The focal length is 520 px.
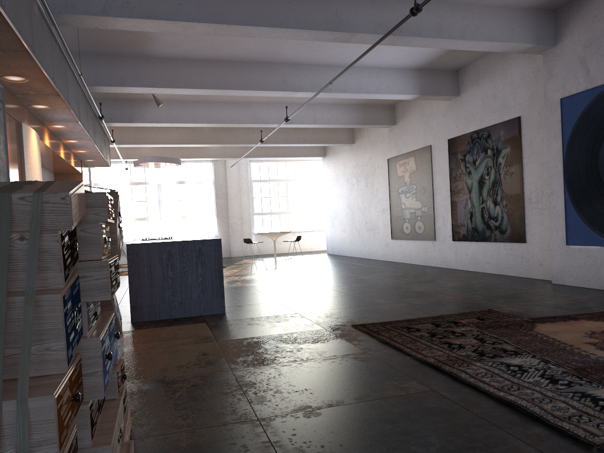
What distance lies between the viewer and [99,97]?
35.9 ft

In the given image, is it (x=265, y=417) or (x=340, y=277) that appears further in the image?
(x=340, y=277)

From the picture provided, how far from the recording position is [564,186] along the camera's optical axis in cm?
753

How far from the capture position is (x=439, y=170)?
37.0 feet

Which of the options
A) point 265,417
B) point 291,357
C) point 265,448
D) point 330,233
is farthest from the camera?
point 330,233

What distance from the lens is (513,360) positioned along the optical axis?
12.3 feet

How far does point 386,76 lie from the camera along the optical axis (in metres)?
9.88

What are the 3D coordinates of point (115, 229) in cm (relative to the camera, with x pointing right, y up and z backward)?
(-97, 4, -242)

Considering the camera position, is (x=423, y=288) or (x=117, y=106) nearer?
(x=423, y=288)

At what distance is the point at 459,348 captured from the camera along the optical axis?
13.8 ft

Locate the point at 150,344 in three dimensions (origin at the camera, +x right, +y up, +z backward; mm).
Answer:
(-1687, -1030, -5062)

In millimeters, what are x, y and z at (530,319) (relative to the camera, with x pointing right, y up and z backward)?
(2043, -812, -5169)

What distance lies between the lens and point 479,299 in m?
6.69

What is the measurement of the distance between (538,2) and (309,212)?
15.0 m

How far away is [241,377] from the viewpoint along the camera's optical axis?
377 cm

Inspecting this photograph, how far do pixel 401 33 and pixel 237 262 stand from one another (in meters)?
11.1

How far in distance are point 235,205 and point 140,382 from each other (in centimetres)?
1679

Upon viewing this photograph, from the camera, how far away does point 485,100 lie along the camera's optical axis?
377 inches

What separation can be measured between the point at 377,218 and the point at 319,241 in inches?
289

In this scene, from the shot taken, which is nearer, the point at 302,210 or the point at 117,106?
the point at 117,106

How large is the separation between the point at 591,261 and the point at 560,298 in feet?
3.54

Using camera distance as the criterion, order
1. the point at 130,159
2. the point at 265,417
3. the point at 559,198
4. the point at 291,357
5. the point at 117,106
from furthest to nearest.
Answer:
the point at 130,159 > the point at 117,106 > the point at 559,198 > the point at 291,357 > the point at 265,417

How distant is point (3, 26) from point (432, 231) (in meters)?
9.20
